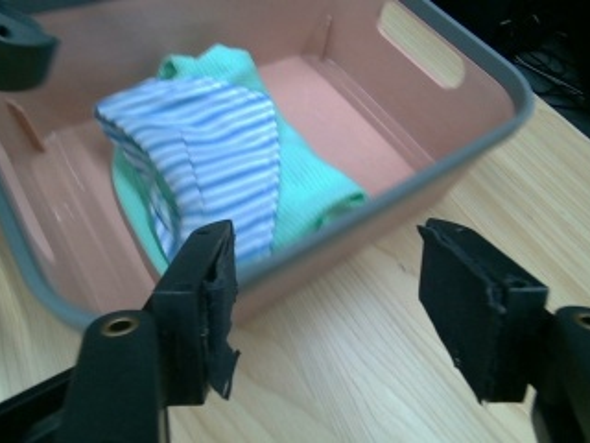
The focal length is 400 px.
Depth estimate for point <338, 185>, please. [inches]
9.3 in
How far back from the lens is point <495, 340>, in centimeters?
7.0 cm
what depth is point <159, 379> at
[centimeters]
5.5 cm
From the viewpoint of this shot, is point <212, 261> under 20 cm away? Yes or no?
yes
